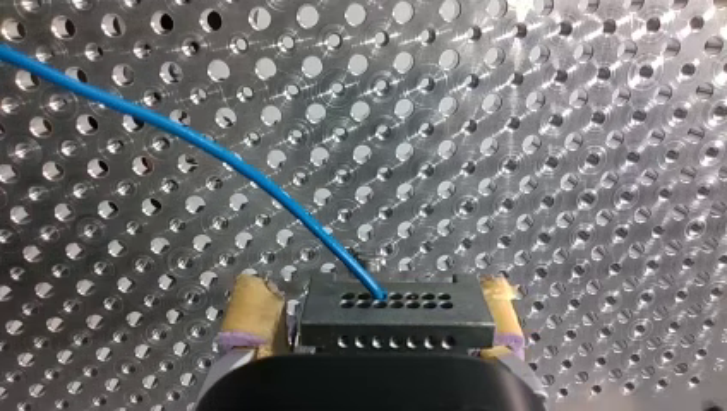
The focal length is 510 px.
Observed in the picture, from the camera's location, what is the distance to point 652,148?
0.248m

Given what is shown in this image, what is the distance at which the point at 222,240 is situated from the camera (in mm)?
251

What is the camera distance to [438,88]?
230mm

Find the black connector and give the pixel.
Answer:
(391, 324)

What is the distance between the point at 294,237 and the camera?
0.253m

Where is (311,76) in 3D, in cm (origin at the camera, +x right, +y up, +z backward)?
(-2.4, 6.3, -22.5)

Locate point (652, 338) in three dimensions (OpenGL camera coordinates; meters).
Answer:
(0.160, -0.066, -0.290)

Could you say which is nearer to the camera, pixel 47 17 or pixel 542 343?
pixel 47 17

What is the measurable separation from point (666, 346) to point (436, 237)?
0.153 meters

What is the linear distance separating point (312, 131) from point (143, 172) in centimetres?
8.0

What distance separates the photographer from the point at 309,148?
23.7cm

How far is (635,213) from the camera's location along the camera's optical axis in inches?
10.24

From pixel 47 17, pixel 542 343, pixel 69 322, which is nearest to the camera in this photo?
pixel 47 17

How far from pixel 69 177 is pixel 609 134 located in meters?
0.250

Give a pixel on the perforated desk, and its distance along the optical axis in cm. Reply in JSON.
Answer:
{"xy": [558, 172], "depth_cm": 24.9}

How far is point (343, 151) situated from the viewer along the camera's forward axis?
239 millimetres

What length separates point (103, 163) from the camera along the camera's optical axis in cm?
23.7

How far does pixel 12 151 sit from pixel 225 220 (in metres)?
0.096
